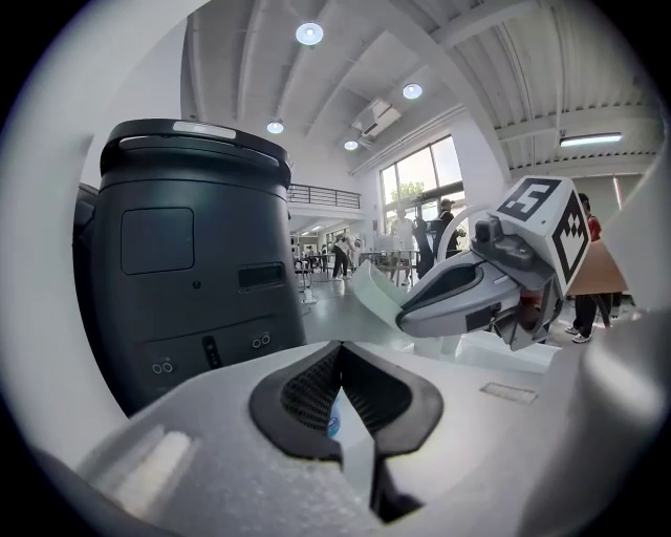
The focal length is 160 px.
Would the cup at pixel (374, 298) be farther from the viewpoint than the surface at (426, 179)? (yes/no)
No
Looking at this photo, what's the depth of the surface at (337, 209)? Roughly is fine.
6.4m
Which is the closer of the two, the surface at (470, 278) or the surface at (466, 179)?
The surface at (470, 278)
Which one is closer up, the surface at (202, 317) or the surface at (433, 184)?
The surface at (202, 317)
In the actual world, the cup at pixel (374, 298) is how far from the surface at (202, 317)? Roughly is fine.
0.3m
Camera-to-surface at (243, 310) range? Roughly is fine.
0.3m
